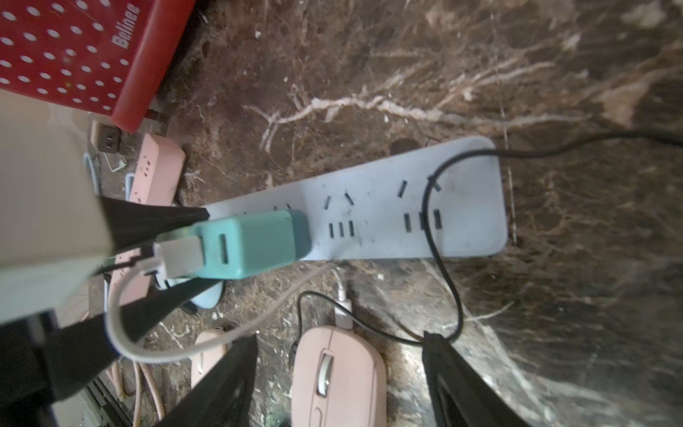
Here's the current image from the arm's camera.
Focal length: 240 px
> How far is the pink power strip displaced sideways from the gripper fingers?
1) 18.7cm to the right
2) 18.7cm to the left
2
> Is the pink power strip beyond where the jaws end up after a 9cm advance along their pointing direction?
1) No
2) Yes
2
